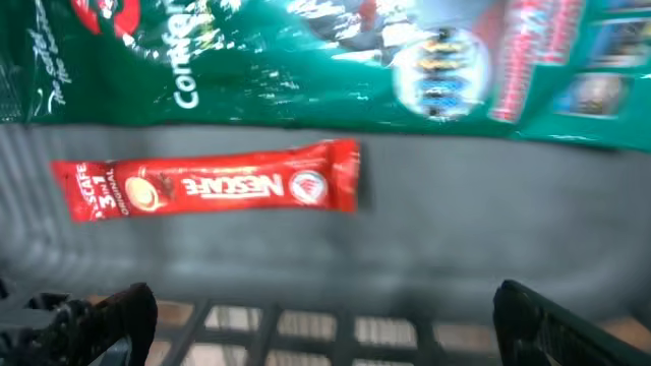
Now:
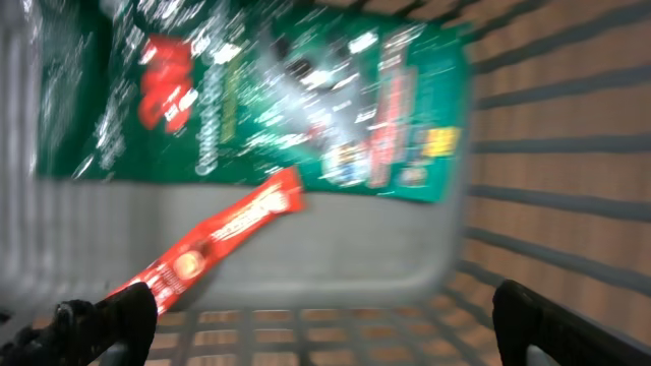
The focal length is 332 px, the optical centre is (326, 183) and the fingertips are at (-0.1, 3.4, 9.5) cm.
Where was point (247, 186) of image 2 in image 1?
[261, 126]
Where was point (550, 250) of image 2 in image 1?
out of view
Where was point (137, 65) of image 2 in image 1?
out of view
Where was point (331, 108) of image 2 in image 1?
out of view
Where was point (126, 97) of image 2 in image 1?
out of view
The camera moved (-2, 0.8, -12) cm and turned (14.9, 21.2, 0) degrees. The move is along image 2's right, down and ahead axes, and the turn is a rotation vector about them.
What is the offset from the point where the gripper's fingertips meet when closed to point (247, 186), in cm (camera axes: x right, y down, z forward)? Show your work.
In image 1: (261, 126)
Lens distortion: small
Corrected for the turn = (261, 126) rotated by (-14.9, -21.2, 0) degrees = (117, 212)
Parallax in x = 117 - 247 = -130 px
Pixels from centre = 117 - 326 = -209 px
Depth = (focal length · move right - pixels from centre · move ahead) / parallax = (332 · (-2) - (-209) · (-12)) / (-130) = (-664 - 2508) / (-130) = -3172 / (-130) = 24.4 cm
Right of the camera = (x - centre x) · depth / focal length = (247 - 326) · 24.4 / 332 = -5.8 cm
Down from the camera = (y - centre y) · depth / focal length = (186 - 183) · 24.4 / 332 = 0.2 cm
From the fingertips = (right, down, depth) - fingertips = (-5.8, 0.2, 24.4) - (-0.1, 3.4, 9.5) = (-5.7, -3.2, 14.9) cm
Is that point where the fingertips would close? no
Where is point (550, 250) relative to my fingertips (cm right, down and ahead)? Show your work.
In image 1: out of view, so can't triangulate
Depth ≈ 20.3 cm
Right of the camera ≈ 13.9 cm
Down from the camera ≈ 4.2 cm
From the fingertips = (right, down, depth) - fingertips = (13.9, 4.2, 20.3) - (-0.1, 3.4, 9.5) = (14.0, 0.8, 10.8) cm
Is that point where the fingertips would close? no
